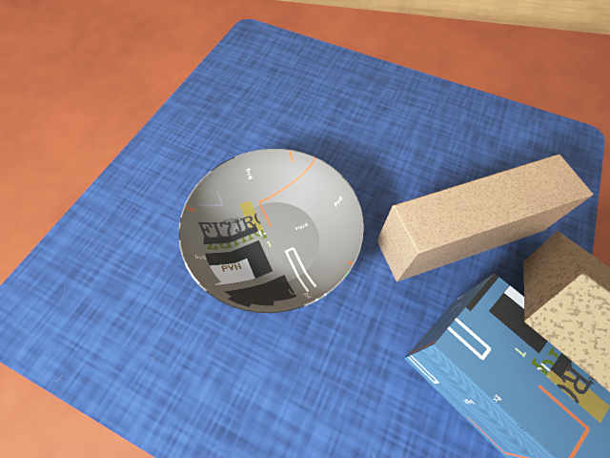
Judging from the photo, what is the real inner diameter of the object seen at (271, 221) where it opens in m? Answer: 0.133
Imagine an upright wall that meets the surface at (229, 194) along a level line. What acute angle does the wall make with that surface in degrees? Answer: 46
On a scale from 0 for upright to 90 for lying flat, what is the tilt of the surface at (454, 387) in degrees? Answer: 0
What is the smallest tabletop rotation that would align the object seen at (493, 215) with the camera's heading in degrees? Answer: 70
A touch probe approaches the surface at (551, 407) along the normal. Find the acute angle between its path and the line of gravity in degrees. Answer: 0
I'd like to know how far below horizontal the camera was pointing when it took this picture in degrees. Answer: 63
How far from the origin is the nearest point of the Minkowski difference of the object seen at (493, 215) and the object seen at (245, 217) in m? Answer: 0.018
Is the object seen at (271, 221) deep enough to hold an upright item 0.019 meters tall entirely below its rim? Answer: yes
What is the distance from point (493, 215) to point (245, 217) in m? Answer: 0.189
